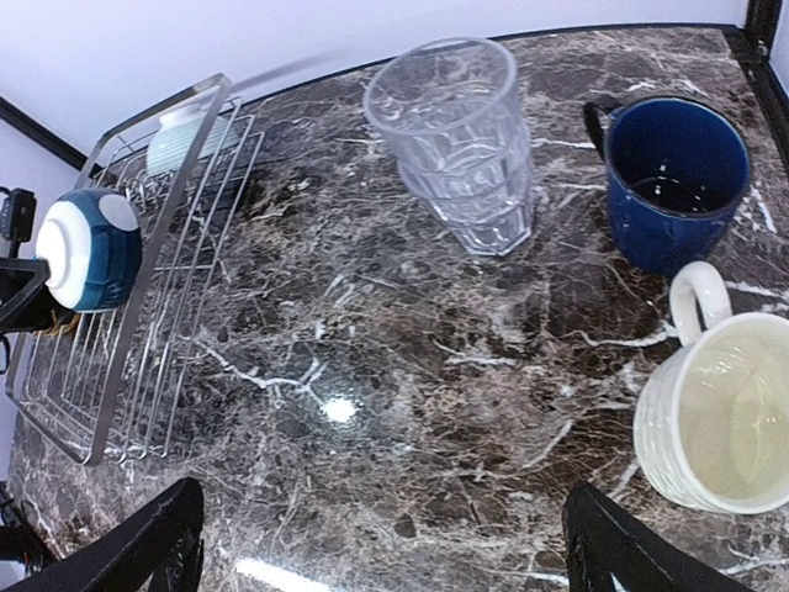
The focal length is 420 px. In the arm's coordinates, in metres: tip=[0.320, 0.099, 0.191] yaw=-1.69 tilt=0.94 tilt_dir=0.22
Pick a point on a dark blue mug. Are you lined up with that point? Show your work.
Dark blue mug: pixel (674, 157)
Where the gripper would land if lowered vertically: (501, 483)
Offset right in the picture ~ 0.151 m
Offset up in the picture ~ 0.185 m
Picture right, in the arm's axes = (cos(yaw), sin(yaw)) = (cos(-1.69), sin(-1.69)) = (-0.119, -0.993)
Picture up, in the arm's axes = (-sin(yaw), cos(yaw)) = (0.993, -0.119)
Move = offset right * picture right + offset up * picture up = 0.151 * (-0.119, -0.993) + 0.185 * (0.993, -0.119) = (0.166, -0.172) m
New position = tip + move = (0.320, 0.099) + (0.166, -0.172) = (0.486, -0.073) m
Length of the move = sqrt(0.166**2 + (-0.172)**2) = 0.239 m
Lined up (within 0.02 m)? 0.239 >= 0.02, so no
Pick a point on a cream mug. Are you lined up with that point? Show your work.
Cream mug: pixel (710, 424)
Where the gripper would land if lowered vertically: (501, 483)
Offset right in the picture ~ 0.137 m
Offset up in the picture ~ 0.018 m
Picture right, in the arm's axes = (cos(yaw), sin(yaw)) = (cos(-1.69), sin(-1.69)) = (-0.119, -0.993)
Picture up, in the arm's axes = (-sin(yaw), cos(yaw)) = (0.993, -0.119)
Move = offset right * picture right + offset up * picture up = 0.137 * (-0.119, -0.993) + 0.018 * (0.993, -0.119) = (0.002, -0.138) m
New position = tip + move = (0.320, 0.099) + (0.002, -0.138) = (0.322, -0.039) m
Length of the move = sqrt(0.002**2 + (-0.138)**2) = 0.138 m
Lined up (within 0.02 m)? 0.138 >= 0.02, so no
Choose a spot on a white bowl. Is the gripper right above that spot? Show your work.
White bowl: pixel (174, 138)
Where the gripper would land if lowered vertically: (501, 483)
Offset right in the picture ~ -0.262 m
Offset up in the picture ~ 0.308 m
Picture right, in the arm's axes = (cos(yaw), sin(yaw)) = (cos(-1.69), sin(-1.69)) = (-0.119, -0.993)
Picture up, in the arm's axes = (-sin(yaw), cos(yaw)) = (0.993, -0.119)
Move = offset right * picture right + offset up * picture up = -0.262 * (-0.119, -0.993) + 0.308 * (0.993, -0.119) = (0.337, 0.224) m
New position = tip + move = (0.320, 0.099) + (0.337, 0.224) = (0.657, 0.323) m
Length of the move = sqrt(0.337**2 + 0.224**2) = 0.405 m
Lined up (within 0.02 m)? 0.405 >= 0.02, so no
